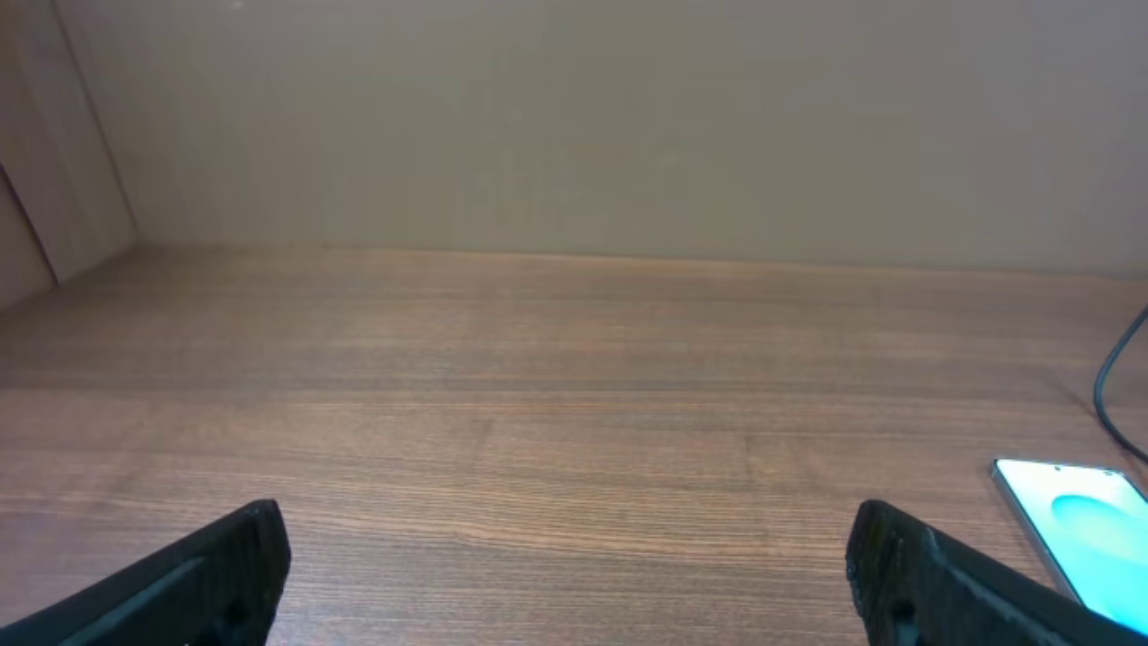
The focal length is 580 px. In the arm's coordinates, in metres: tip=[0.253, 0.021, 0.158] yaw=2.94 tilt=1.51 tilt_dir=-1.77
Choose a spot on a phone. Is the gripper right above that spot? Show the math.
Phone: pixel (1078, 503)
Where the gripper would land: below the image
Error right in the image: about 0.281 m
Error up in the image: about 0.163 m
Image right, in the arm's axes = (cos(yaw), sin(yaw)) = (cos(2.94), sin(2.94)) = (-0.980, 0.200)
Image up, in the arm's axes = (-sin(yaw), cos(yaw)) = (-0.200, -0.980)
Move = error right * image right + error up * image up = 0.281 * (-0.980, 0.200) + 0.163 * (-0.200, -0.980) = (-0.308, -0.104) m
Goal = tip + move = (0.253, 0.021) + (-0.308, -0.104) = (-0.055, -0.083) m
Length of the move = sqrt((-0.308)^2 + (-0.104)^2) = 0.325 m
Lined up (within 0.02 m)? 0.325 >= 0.02, so no
